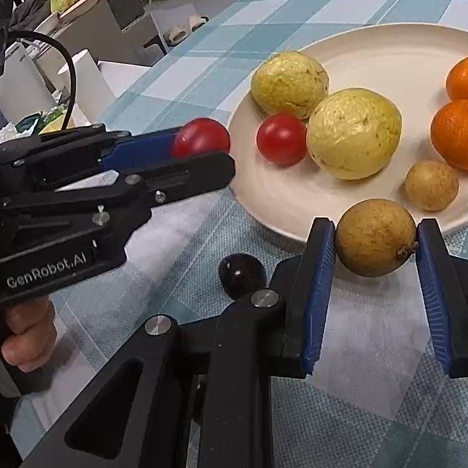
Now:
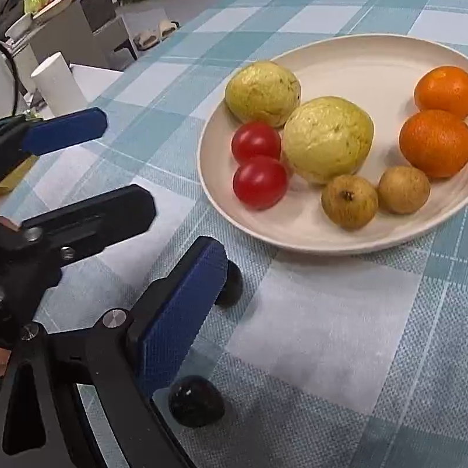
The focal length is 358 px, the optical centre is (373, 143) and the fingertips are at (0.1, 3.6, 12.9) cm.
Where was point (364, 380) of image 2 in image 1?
[388, 383]
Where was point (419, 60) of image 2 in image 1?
[450, 48]
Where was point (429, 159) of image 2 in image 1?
[461, 151]
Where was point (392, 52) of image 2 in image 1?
[422, 41]
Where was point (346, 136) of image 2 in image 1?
[375, 127]
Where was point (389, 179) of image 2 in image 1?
[416, 175]
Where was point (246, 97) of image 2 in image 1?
[271, 88]
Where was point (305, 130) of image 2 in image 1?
[331, 123]
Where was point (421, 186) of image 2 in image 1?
[448, 182]
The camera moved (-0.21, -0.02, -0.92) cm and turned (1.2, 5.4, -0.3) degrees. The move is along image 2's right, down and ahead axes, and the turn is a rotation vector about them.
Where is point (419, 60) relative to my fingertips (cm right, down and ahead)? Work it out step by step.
Same point in image 1: (450, 48)
Lens distortion: small
With the camera's turn undone = (450, 48) rotated by (-1.2, -5.4, 0.3) degrees = (415, 58)
Disparity in x = 415 − 419 = -4 px, too small to triangulate
Depth by eye ≈ 30.9 cm
Right of the camera ≈ 4.0 cm
Down from the camera ≈ -7.4 cm
Offset = (right, down, depth) − fingertips = (4.0, -7.4, 30.9) − (0.1, 3.6, 12.9) = (3.9, -11.0, 18.0) cm
Is that point where the fingertips would close? no
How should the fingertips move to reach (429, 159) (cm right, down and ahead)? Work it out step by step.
Same point in image 1: (461, 151)
Lens distortion: small
With the camera's turn undone = (461, 151) rotated by (-1.2, -5.4, 0.3) degrees = (426, 159)
Disparity in x = 426 − 429 = -3 px, too small to triangulate
Depth by eye ≈ 20.6 cm
Right of the camera = (x − centre x) × depth ÷ focal length = (429 − 373) × 20.6 ÷ 358 = 3.2 cm
Down from the camera = (y − centre y) × depth ÷ focal length = (159 − 143) × 20.6 ÷ 358 = 0.9 cm
Offset = (right, down, depth) − fingertips = (3.2, 0.9, 20.6) − (0.1, 3.6, 12.9) = (3.1, -2.7, 7.7) cm
Is that point where the fingertips would close? no
